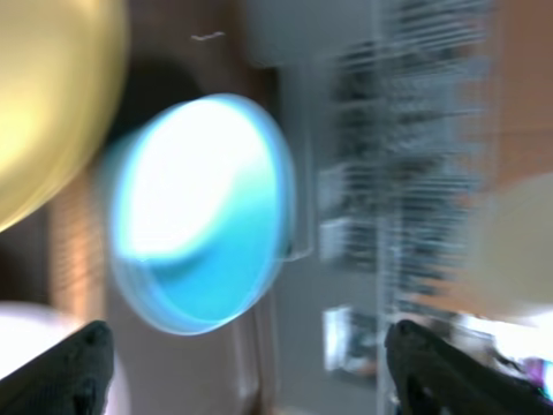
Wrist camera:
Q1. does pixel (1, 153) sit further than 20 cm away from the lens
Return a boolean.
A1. false

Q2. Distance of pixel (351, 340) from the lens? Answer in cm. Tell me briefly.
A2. Around 30.0 cm.

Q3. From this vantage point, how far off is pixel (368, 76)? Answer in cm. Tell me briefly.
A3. Roughly 24.9 cm from the viewpoint.

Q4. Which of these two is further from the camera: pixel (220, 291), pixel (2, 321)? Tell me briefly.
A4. I think pixel (220, 291).

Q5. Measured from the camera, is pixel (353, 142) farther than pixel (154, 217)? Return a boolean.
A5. true

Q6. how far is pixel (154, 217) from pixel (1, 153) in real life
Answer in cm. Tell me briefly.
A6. Best guess: 8.4 cm.

